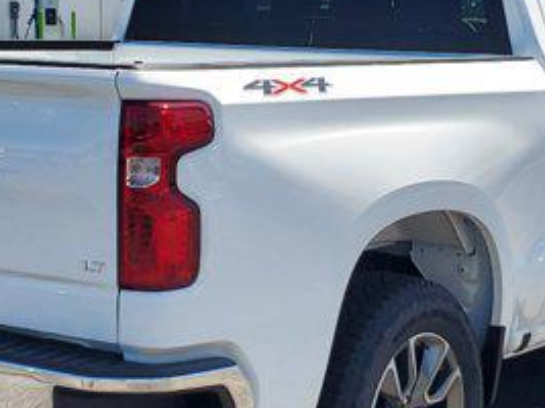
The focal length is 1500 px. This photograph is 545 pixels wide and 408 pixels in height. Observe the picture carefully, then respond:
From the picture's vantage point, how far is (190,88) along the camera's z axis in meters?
3.49

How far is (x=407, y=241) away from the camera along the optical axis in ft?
15.6

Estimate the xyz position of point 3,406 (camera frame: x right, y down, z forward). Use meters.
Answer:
(-0.64, 0.48, 3.56)

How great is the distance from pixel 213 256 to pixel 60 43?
2.76 meters

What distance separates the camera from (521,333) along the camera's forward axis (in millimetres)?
4870

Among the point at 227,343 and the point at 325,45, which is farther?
the point at 325,45

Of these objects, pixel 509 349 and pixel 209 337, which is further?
pixel 509 349

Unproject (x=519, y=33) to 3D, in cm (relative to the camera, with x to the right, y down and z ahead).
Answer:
(82, -56, 498)

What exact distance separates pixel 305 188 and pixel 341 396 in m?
0.58

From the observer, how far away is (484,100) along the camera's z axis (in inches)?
178

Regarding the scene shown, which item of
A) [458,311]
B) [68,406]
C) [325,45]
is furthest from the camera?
[325,45]

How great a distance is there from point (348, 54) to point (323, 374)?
1784 mm

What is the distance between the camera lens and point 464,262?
15.6 feet

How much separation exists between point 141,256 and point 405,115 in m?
1.02

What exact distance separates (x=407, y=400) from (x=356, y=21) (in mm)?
1662

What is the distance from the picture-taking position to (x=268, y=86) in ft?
12.1

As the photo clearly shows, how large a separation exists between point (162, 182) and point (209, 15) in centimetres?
245

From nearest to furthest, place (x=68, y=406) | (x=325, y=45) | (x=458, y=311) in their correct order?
(x=68, y=406), (x=458, y=311), (x=325, y=45)

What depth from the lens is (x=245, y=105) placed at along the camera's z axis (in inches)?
142

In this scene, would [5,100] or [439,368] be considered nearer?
[5,100]

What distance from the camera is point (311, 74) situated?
387cm

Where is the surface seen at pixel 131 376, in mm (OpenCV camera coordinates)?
(-324, 396, 3439)

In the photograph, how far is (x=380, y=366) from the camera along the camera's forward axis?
4.05 m
